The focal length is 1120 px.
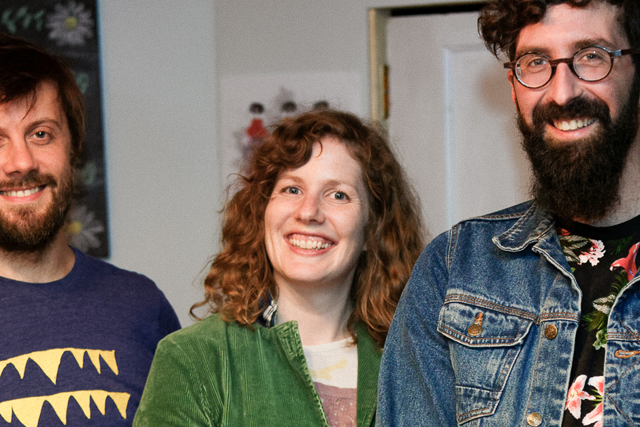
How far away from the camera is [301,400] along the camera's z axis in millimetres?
1932

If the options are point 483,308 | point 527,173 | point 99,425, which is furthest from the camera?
point 527,173

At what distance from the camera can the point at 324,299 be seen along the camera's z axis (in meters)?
2.08

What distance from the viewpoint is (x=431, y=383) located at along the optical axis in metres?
1.80

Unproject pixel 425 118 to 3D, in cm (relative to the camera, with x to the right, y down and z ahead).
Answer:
(29, -26, 311)

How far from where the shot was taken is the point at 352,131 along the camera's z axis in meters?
2.12

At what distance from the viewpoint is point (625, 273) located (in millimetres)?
1754

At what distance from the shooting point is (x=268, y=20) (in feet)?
10.3

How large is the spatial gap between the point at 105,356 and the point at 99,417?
0.44 ft

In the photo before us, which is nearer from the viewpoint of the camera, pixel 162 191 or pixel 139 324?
pixel 139 324

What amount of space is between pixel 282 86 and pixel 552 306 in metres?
1.52

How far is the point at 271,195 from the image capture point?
208 centimetres

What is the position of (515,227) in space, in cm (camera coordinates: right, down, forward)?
(33, 2, 189)

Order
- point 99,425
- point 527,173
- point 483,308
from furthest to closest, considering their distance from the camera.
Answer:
point 527,173 → point 99,425 → point 483,308

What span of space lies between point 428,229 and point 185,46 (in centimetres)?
86

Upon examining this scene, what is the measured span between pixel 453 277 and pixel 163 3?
1645 mm

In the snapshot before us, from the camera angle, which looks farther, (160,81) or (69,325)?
(160,81)

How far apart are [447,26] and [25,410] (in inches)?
62.6

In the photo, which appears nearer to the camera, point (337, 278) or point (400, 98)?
point (337, 278)

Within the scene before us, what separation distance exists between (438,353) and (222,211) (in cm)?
70

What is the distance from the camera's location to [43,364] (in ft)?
7.14

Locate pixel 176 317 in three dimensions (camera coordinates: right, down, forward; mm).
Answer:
(-321, 232, 2483)

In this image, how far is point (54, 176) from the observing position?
232 cm
